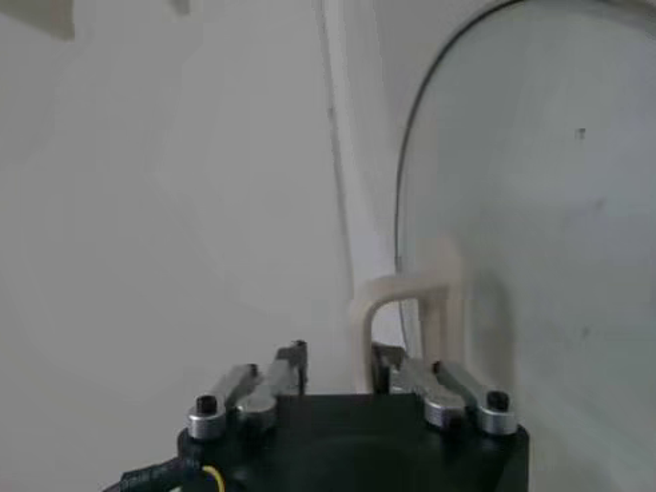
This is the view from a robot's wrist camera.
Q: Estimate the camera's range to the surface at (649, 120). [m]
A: 0.122m.
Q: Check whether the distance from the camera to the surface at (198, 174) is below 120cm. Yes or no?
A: Yes.
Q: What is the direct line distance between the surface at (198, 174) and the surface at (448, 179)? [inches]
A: 13.7in.
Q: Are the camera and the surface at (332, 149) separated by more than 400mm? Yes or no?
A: Yes.
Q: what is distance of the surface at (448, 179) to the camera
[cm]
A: 24.7cm.
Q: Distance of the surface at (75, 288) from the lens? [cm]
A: 51.0cm.
